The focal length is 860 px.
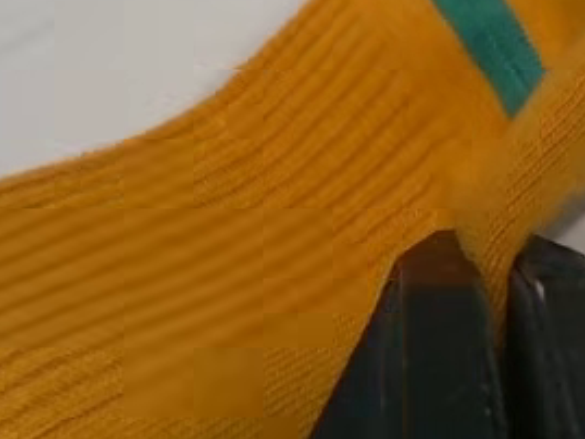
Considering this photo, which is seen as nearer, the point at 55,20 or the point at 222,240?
the point at 222,240

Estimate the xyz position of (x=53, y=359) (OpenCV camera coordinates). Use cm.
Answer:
(-2.6, 1.5, 9.9)

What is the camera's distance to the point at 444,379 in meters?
0.066

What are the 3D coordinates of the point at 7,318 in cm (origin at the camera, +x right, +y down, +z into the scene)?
(-3.2, 1.1, 10.2)

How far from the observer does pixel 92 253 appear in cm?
10.7

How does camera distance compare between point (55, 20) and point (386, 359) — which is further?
point (55, 20)

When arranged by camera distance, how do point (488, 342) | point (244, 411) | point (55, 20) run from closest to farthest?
point (488, 342), point (244, 411), point (55, 20)

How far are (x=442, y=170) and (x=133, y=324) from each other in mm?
42

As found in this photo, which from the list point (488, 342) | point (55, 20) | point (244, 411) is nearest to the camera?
point (488, 342)

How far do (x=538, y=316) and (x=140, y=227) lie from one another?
0.055m

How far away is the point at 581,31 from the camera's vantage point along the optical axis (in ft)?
0.358

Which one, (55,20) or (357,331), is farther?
(55,20)

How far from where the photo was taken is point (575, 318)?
70 millimetres

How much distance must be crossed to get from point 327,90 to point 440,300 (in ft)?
0.165

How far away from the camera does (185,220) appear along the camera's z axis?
0.363 ft

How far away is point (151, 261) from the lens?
0.107 meters

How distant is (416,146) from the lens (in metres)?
0.111

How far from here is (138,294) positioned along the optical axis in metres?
0.105

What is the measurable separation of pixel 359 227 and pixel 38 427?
43mm

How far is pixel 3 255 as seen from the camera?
4.13 inches

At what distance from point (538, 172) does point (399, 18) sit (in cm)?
3.8

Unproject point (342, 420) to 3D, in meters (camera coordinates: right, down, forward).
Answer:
(0.004, 0.016, 0.068)
